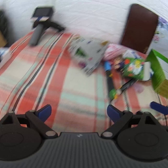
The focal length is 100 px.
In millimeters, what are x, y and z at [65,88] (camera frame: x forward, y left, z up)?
(213, 40, -11)

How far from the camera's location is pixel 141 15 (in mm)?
305

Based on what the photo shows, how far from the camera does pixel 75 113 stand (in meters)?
0.18

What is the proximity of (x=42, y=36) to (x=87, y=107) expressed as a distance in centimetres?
37.9

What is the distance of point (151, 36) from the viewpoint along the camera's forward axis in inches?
14.11

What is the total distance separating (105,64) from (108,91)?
9.7 cm

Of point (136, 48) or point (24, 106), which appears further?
point (136, 48)

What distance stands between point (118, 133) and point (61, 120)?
0.12 meters

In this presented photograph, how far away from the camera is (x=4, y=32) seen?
35.5 centimetres

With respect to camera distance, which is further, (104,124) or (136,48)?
(136,48)

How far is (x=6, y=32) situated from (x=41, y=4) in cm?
26.9

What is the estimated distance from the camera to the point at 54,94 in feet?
0.65

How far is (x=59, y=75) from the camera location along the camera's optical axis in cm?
23.6

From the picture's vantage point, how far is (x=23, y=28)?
424 mm

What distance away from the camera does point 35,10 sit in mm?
272

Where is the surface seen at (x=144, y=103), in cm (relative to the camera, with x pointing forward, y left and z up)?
(22.0, -16.3, -5.2)

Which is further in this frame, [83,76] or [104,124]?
[83,76]
